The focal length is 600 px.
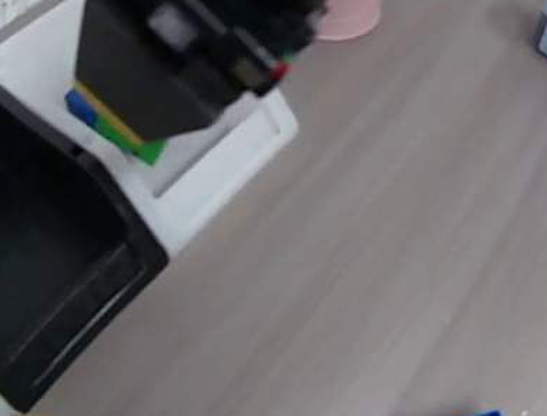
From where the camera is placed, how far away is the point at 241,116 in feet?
1.302

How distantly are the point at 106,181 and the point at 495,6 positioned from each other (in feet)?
1.325

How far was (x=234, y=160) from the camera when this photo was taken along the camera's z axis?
0.351m

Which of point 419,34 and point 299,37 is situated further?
point 419,34

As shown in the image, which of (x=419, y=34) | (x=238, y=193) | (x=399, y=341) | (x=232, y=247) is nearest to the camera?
(x=399, y=341)

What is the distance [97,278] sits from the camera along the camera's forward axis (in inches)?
11.68

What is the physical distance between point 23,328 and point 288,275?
0.531ft

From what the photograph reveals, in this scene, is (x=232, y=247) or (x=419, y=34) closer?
(x=232, y=247)

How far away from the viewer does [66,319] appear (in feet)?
0.936

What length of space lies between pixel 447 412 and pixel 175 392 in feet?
0.474

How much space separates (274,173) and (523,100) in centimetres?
20.8

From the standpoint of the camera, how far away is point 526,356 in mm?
309

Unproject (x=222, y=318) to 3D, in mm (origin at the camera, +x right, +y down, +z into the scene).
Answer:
(-29, 62, 330)

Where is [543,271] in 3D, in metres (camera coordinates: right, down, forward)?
(0.167, 0.041, 0.342)

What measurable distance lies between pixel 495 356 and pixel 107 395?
215 mm

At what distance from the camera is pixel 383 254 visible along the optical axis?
354 mm

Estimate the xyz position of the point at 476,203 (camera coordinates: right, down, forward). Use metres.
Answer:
(0.132, -0.003, 0.375)

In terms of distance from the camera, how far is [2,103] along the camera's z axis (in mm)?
325

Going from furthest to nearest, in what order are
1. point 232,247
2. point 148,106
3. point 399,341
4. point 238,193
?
point 238,193
point 232,247
point 399,341
point 148,106

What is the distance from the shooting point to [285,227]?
0.367 meters

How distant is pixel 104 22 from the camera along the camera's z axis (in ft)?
0.590

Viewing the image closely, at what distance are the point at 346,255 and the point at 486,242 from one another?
8.9 cm

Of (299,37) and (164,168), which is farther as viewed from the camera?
(164,168)
